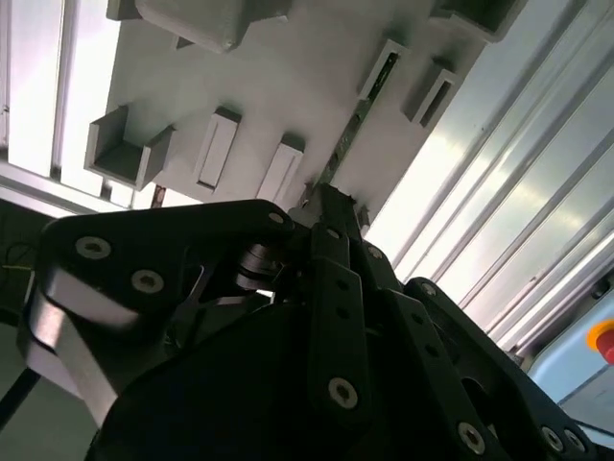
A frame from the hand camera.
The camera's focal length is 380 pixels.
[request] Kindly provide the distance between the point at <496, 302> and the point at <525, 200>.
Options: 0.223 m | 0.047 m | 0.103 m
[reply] 0.103 m
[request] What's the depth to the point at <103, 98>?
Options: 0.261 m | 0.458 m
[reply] 0.261 m
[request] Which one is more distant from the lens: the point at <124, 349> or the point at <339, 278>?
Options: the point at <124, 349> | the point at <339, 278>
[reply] the point at <339, 278>
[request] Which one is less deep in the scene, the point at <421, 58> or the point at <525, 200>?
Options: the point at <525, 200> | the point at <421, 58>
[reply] the point at <421, 58>
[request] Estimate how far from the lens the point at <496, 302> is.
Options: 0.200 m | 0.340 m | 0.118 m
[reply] 0.340 m
